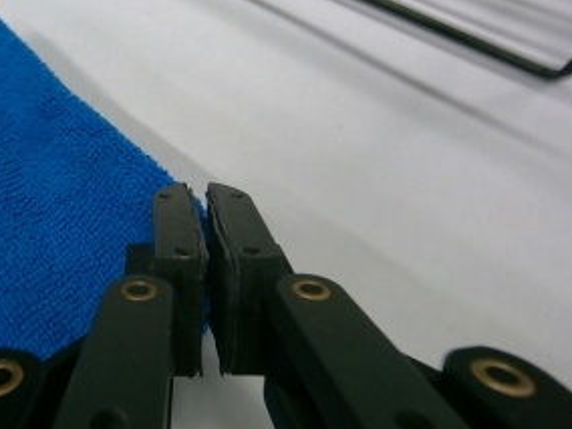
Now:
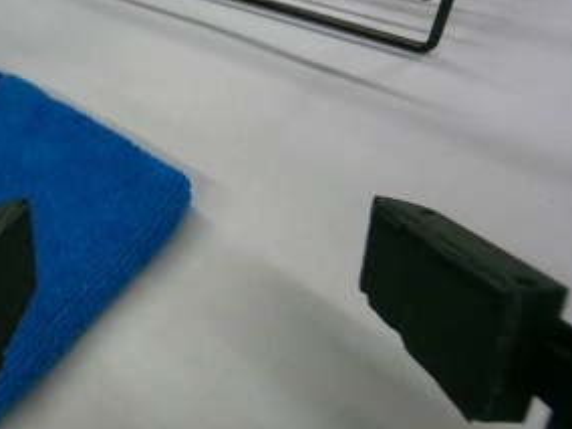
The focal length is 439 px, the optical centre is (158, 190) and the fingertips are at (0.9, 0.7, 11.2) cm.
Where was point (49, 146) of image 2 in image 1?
[58, 165]
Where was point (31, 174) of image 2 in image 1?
[30, 205]
